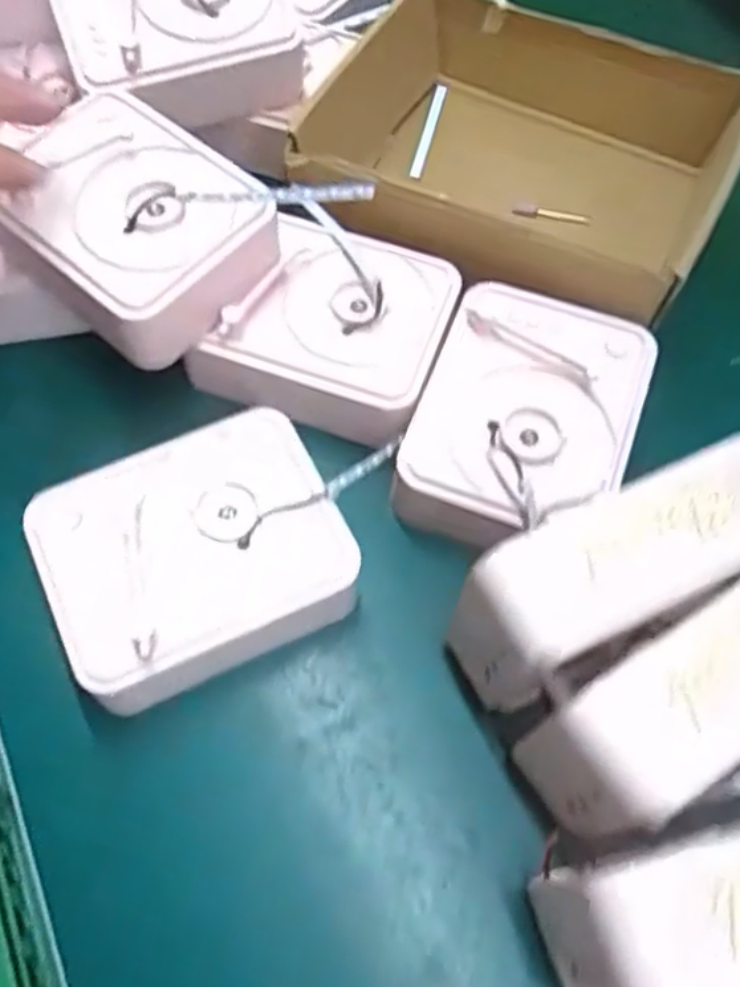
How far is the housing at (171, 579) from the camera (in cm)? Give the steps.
Edges: (59, 638), (340, 511)
Real size ≈ 13.8 cm
Size in pixels = √((340 − 59)² + (638 − 511)²) = 308 px
Focal length ≈ 820 px
Distance from the camera = focal length × real size / size in pixels = 820 × 13.8 / 308 = 36.7 cm
